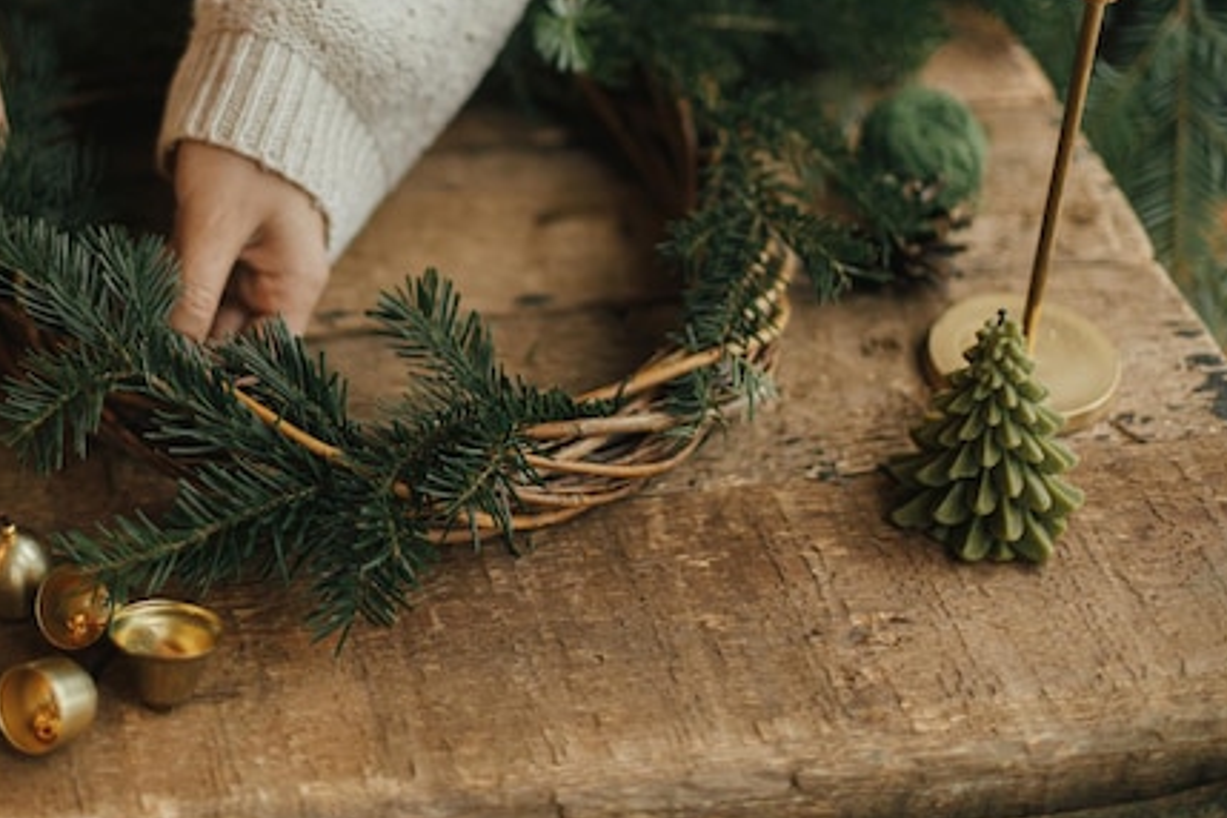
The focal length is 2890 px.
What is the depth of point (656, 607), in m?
0.99
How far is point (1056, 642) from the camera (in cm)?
98.5
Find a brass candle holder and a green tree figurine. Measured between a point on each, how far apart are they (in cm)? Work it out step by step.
Brass candle holder: pixel (1051, 324), depth ≈ 110.5 cm
Green tree figurine: pixel (991, 459), depth ≈ 100.3 cm
Gap across the image ≈ 6.2 cm
Depth gap = 110.5 − 100.3 = 10.2 cm
Total distance = √(gap across the image² + depth gap²) = √(6.2² + 10.2²) = 11.9 cm
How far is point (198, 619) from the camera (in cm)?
96.0
